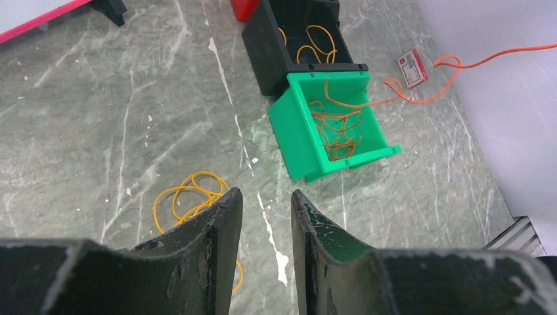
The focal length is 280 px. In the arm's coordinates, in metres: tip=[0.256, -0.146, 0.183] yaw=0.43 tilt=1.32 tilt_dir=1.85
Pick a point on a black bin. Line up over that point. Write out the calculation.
Black bin: pixel (289, 14)
Going straight down, the gripper lands at: (189, 232)
Gap right in the image ≈ 0.087 m
Gap up in the image ≈ 0.297 m
Image right, in the arm's axes = (cos(yaw), sin(yaw)) = (cos(0.43), sin(0.43)) = (0.909, 0.417)
Image up, in the arm's axes = (-sin(yaw), cos(yaw)) = (-0.417, 0.909)
Move = gap right * image right + gap up * image up = 0.087 * (0.909, 0.417) + 0.297 * (-0.417, 0.909) = (-0.045, 0.306) m
Target = tip + move = (0.256, -0.146) + (-0.045, 0.306) = (0.211, 0.160) m
Length of the move = sqrt((-0.045)^2 + 0.306^2) = 0.309 m
Lined up before the move (within 0.02 m)? 0.309 >= 0.02, so no
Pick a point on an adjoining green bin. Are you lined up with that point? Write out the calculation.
Adjoining green bin: pixel (300, 140)
Going straight down, the gripper lands at: (189, 232)
Gap right in the image ≈ 0.104 m
Gap up in the image ≈ 0.106 m
Image right, in the arm's axes = (cos(yaw), sin(yaw)) = (cos(0.43), sin(0.43)) = (0.909, 0.417)
Image up, in the arm's axes = (-sin(yaw), cos(yaw)) = (-0.417, 0.909)
Move = gap right * image right + gap up * image up = 0.104 * (0.909, 0.417) + 0.106 * (-0.417, 0.909) = (0.050, 0.140) m
Target = tip + move = (0.256, -0.146) + (0.050, 0.140) = (0.306, -0.006) m
Length of the move = sqrt(0.050^2 + 0.140^2) = 0.149 m
Lined up (within 0.02 m)? 0.149 >= 0.02, so no
